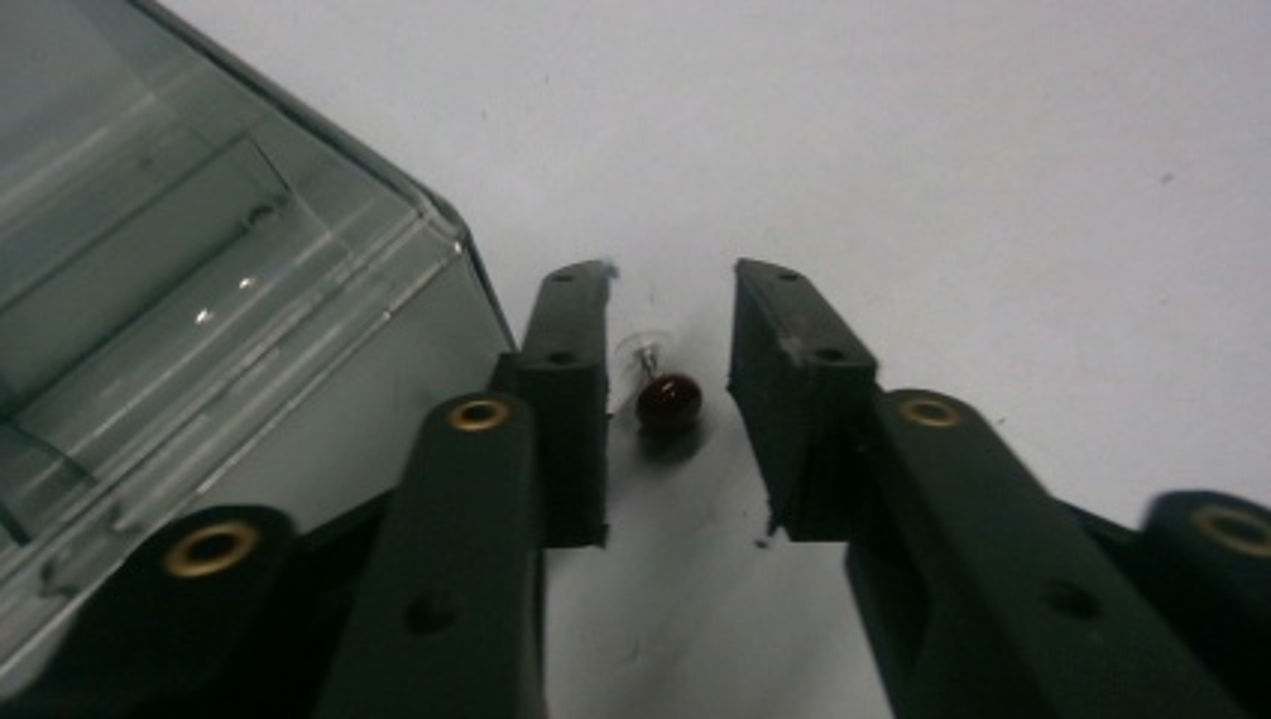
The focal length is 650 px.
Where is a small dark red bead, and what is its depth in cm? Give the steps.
Location: (669, 405)
Edge pixels: (636, 402), (699, 402)
Size in the image = 699 - 636 = 63 px
Physical size ~ 1.1 cm
Depth = focal length * physical size / size in the image = 650 * 1.1 / 63 = 11.3 cm
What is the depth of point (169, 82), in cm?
15.7
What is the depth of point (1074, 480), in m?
0.104
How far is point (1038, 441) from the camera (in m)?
0.107
